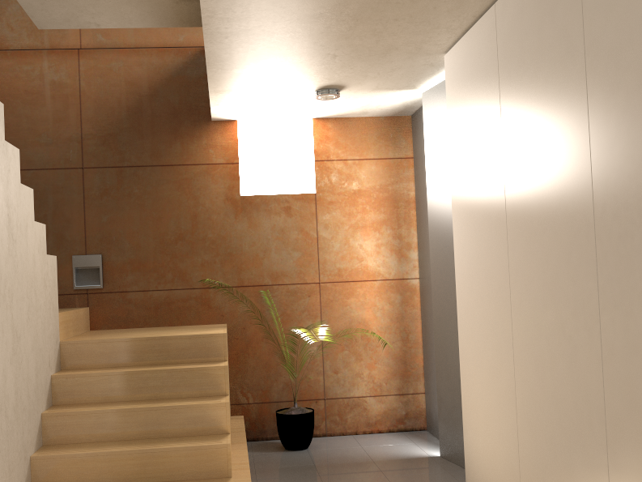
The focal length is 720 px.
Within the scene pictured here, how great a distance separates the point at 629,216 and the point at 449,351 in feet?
8.18

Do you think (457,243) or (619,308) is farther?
(457,243)

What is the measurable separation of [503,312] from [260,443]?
2707 mm

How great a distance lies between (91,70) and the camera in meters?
5.55

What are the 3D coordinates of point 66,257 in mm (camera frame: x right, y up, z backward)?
(-1957, -124, -5447)

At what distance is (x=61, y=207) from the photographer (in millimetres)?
5461

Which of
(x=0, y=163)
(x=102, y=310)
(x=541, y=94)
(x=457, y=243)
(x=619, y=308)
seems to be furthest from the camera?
(x=102, y=310)

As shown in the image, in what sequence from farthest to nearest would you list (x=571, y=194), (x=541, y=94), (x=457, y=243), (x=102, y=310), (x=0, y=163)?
1. (x=102, y=310)
2. (x=457, y=243)
3. (x=0, y=163)
4. (x=541, y=94)
5. (x=571, y=194)

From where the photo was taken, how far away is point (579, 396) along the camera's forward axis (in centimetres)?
276

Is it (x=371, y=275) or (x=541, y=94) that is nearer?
(x=541, y=94)

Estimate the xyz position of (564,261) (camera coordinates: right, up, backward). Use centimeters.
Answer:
(95, -8, -284)

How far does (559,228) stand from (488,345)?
100 cm

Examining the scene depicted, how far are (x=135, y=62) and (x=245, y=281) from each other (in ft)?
6.29

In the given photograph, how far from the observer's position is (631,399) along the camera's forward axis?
2.41 m

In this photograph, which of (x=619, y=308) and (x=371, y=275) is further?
(x=371, y=275)

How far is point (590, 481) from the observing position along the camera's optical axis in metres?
2.69

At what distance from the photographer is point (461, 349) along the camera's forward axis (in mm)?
4108

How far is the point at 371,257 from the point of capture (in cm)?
575

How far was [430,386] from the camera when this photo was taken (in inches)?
220

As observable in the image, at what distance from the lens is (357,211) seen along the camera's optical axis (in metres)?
5.76

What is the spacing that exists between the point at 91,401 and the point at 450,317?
2314mm

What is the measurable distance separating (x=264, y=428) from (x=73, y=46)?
132 inches

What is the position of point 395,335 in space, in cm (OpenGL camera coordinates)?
(59, -76, -574)
